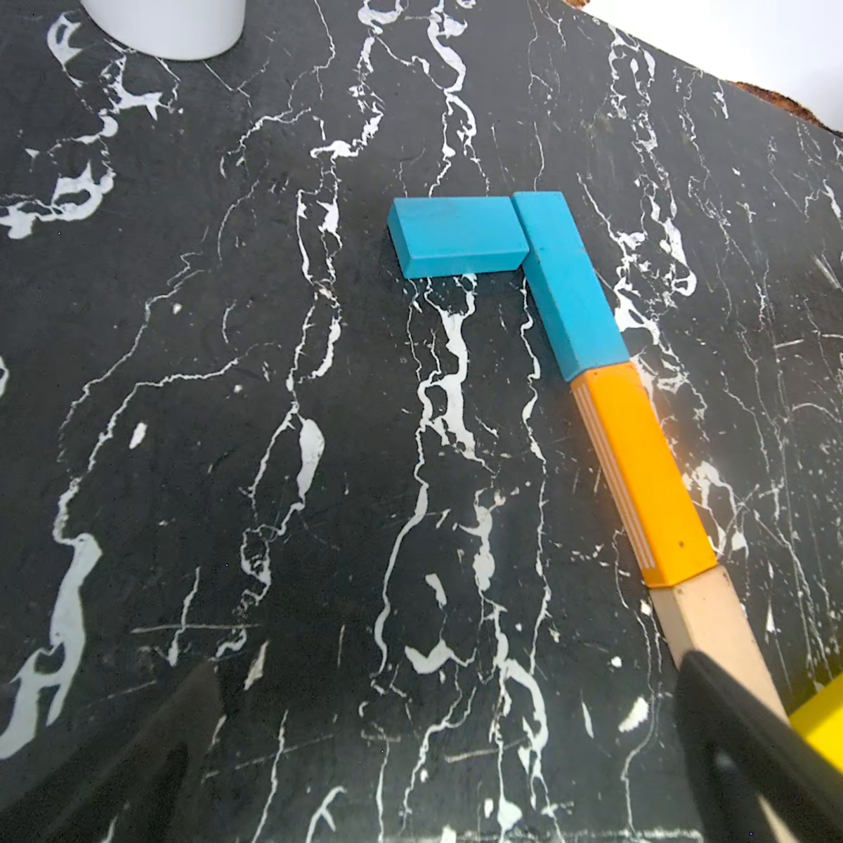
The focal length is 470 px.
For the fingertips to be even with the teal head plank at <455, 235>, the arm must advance 15.6 centimetres.
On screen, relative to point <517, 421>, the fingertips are lower.
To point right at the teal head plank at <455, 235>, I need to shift 0.3 centimetres right and 5.8 centimetres up.
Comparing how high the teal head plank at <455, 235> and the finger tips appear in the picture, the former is higher.
